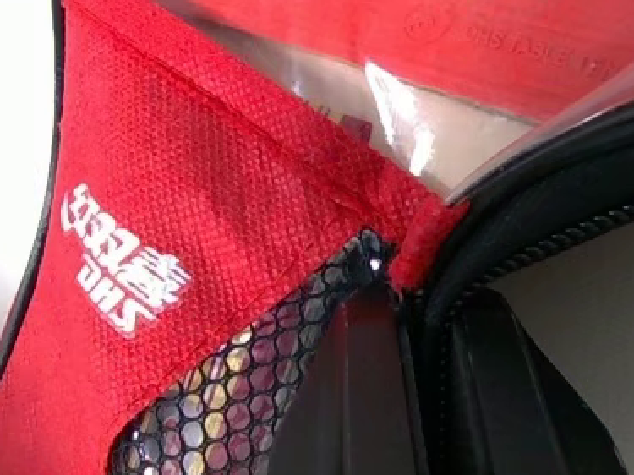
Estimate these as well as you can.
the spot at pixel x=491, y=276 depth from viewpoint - 0.077 m
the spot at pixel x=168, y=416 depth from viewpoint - 0.109 m
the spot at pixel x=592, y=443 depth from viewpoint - 0.064 m
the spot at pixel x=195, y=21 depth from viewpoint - 0.135 m
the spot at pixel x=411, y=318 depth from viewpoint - 0.078 m
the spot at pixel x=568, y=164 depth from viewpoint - 0.068 m
